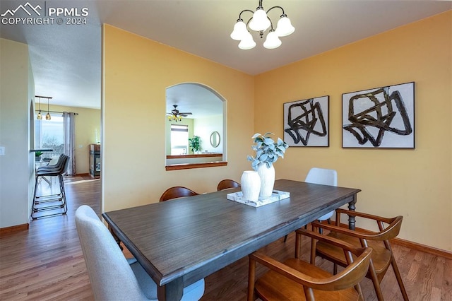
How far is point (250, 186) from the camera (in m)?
1.479
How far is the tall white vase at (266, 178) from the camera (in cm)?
156.6
